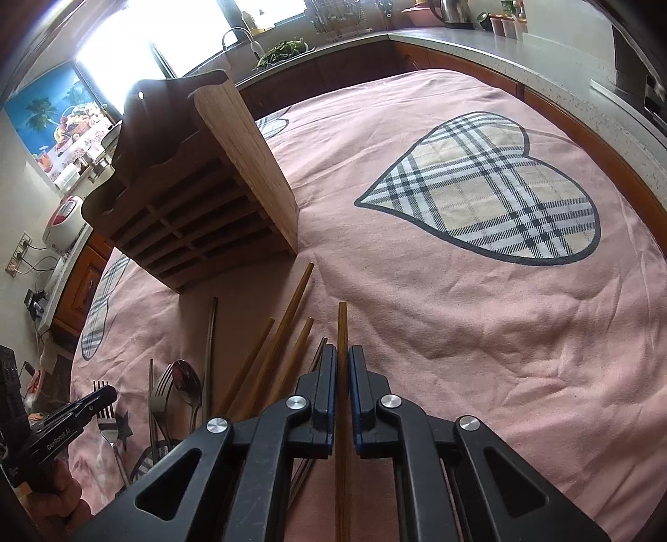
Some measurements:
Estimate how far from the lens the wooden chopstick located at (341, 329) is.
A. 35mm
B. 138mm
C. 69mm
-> B.
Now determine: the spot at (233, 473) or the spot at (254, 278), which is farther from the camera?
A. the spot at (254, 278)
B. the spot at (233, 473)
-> A.
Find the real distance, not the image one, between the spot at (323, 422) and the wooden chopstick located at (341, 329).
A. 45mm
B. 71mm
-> B.
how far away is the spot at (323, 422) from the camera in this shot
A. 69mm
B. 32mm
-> A.
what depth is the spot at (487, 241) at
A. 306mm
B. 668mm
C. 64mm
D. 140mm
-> D.
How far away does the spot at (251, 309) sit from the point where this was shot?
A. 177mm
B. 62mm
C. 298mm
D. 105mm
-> A.
